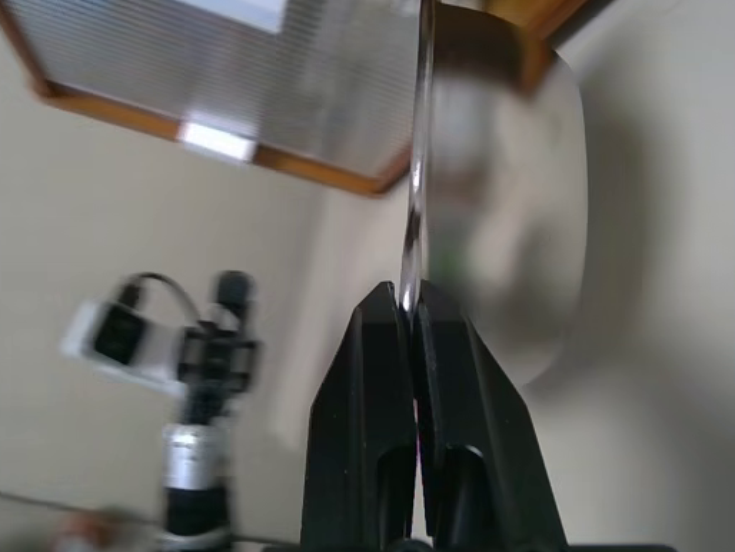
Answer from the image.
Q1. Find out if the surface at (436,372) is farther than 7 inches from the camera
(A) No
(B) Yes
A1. (A)

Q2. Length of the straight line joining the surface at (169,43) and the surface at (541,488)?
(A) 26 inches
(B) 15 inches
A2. (B)

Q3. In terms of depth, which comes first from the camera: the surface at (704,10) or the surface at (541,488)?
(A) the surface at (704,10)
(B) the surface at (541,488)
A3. (B)

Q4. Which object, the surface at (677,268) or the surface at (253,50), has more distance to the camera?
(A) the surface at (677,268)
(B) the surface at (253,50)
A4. (B)

